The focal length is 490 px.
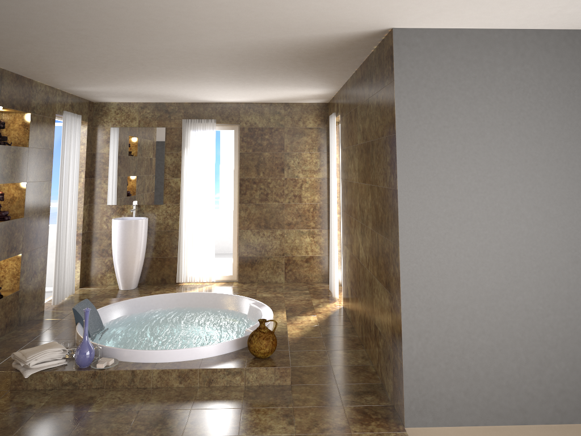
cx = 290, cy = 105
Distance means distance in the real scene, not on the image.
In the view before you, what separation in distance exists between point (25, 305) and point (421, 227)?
4.24m

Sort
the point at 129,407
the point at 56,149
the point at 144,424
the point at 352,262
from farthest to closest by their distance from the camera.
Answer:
the point at 56,149 > the point at 352,262 > the point at 129,407 > the point at 144,424

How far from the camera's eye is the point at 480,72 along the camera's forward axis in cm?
328

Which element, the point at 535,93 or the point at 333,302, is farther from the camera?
the point at 333,302

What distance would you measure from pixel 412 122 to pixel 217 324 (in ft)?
9.56

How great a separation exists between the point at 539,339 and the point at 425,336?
726mm

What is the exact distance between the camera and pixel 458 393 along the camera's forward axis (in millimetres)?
3015

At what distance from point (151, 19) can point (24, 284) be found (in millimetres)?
3577

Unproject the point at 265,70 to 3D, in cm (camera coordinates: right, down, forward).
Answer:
(-24, -34, 471)

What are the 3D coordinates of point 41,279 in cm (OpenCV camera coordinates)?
(-274, 191, 539)

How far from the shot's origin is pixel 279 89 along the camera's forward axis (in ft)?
19.3

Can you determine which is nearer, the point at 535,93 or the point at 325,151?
the point at 535,93

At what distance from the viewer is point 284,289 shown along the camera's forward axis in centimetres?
636

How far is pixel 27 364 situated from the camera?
3.47 m

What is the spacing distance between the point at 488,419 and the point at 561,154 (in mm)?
1718

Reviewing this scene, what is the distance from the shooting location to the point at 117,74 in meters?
4.89

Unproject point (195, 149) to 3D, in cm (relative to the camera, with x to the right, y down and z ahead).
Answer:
(-134, 62, 693)

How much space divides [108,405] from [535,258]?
2969mm

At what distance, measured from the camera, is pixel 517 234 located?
3153mm

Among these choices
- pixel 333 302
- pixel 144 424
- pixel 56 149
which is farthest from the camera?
pixel 56 149

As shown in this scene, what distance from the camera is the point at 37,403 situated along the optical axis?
10.8 ft

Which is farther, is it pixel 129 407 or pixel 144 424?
pixel 129 407

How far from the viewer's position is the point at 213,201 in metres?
6.84
